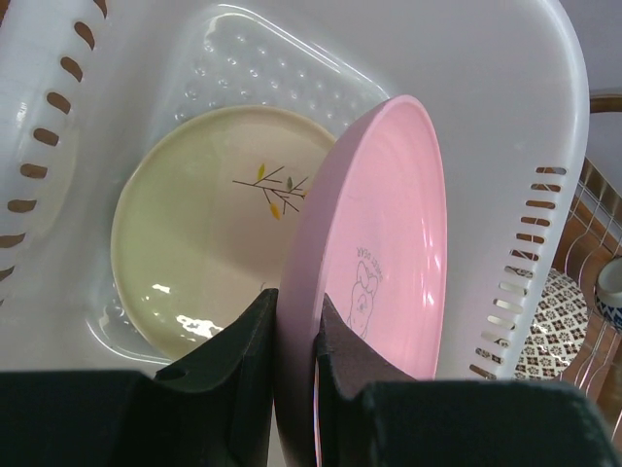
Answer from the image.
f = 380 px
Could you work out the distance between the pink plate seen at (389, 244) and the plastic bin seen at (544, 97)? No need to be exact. 15 centimeters
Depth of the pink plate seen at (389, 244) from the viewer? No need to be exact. 22 centimeters
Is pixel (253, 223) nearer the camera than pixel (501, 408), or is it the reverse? pixel (501, 408)
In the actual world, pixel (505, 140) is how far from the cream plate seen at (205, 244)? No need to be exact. 23 centimeters
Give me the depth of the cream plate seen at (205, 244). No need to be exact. 28 centimeters
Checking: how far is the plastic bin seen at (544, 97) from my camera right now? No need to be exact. 25 centimeters
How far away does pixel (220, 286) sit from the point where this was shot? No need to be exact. 29 centimeters
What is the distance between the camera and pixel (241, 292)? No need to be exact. 29 centimeters
